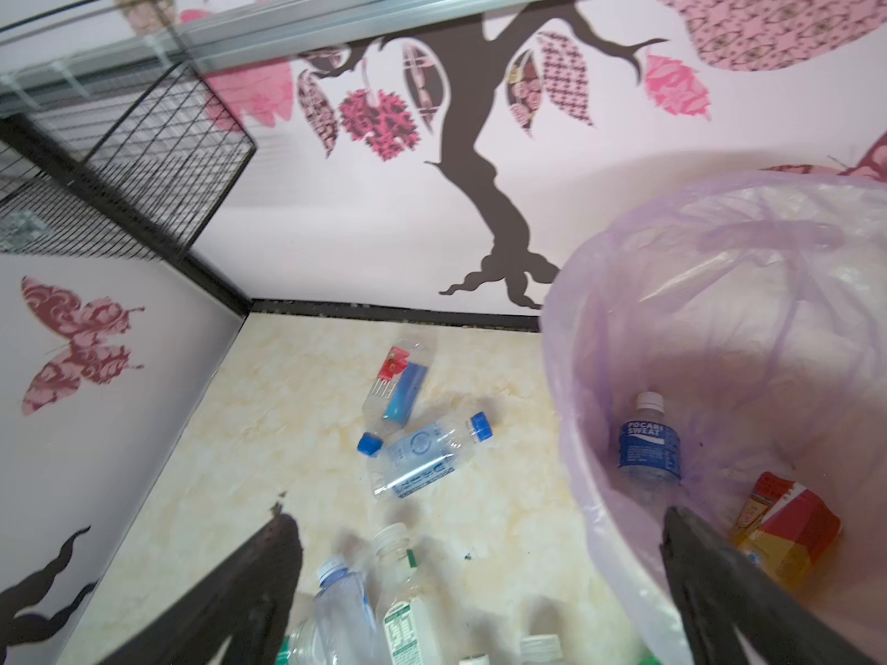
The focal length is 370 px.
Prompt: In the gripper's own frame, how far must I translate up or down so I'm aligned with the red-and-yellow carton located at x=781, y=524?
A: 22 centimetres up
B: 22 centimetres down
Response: B: 22 centimetres down

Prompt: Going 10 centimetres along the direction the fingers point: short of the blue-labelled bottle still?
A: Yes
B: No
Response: A: Yes

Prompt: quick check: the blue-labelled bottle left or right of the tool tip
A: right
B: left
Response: A: right

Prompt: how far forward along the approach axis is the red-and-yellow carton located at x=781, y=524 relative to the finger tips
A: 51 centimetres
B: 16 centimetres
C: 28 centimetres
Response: B: 16 centimetres

